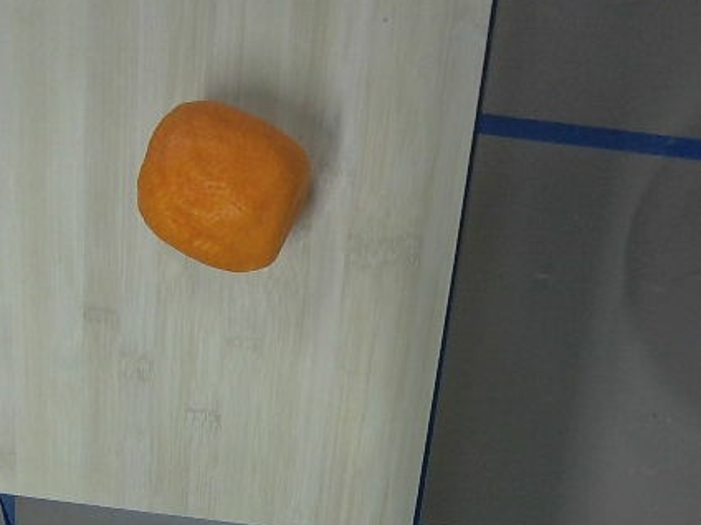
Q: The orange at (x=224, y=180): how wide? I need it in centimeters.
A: Width-wise, the orange at (x=224, y=180) comes in at 6.8cm.
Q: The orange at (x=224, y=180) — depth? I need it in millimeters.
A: From where the picture was taken, the orange at (x=224, y=180) is about 317mm away.
